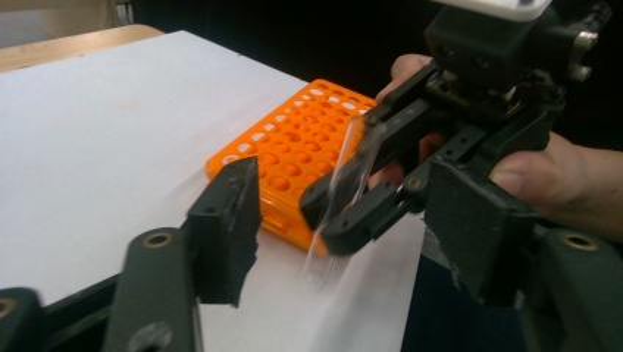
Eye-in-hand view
| farther from viewpoint the tube at [344, 184] vs the orange rack at [294, 140] | the orange rack |
| the spot at [520, 96] observed depth | 153 mm |
| the spot at [510, 247] depth value | 69 mm |
